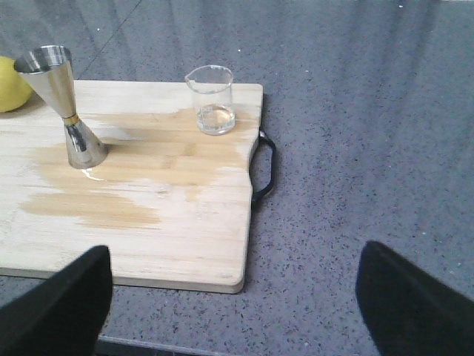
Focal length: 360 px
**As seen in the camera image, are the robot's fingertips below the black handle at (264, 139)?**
Yes.

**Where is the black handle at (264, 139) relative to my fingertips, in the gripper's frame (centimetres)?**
Go 3.1 cm right, 3.9 cm down and 29.3 cm forward.

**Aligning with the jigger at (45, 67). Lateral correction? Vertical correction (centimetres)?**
Slide 16.5 cm left and 4.3 cm up.

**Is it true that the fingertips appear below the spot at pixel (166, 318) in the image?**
No.

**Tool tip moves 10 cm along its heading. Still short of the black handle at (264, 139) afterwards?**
yes

